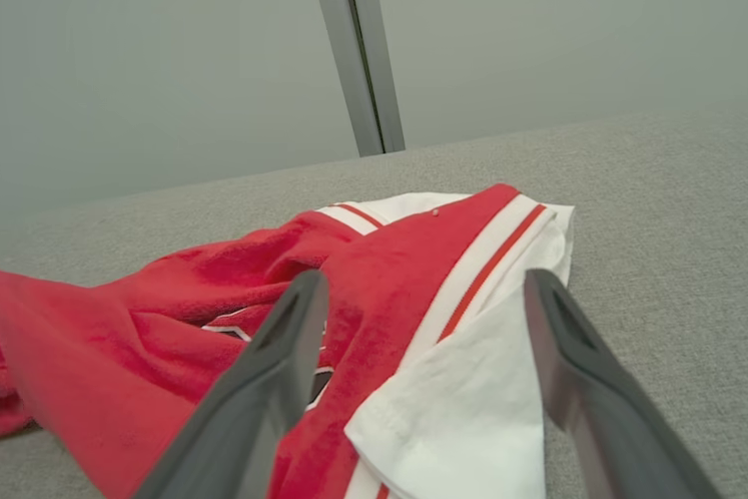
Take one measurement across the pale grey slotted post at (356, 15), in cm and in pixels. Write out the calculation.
Physical size ≈ 7.3 cm
Edge pixels: (326, 23), (379, 9)
Size in pixels = sqrt((379 - 326)^2 + (23 - 9)^2) = 55 px
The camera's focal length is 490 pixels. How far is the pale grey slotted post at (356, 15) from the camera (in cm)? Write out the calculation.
Depth = focal length * physical size / size in pixels = 490 * 7.3 / 55 = 65.0 cm
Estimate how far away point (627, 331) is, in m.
0.223
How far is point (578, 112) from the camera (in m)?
0.714
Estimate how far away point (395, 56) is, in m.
0.676
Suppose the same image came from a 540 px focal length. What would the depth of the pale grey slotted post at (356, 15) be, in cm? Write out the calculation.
Depth = focal length * physical size / size in pixels = 540 * 7.3 / 55 = 71.7 cm
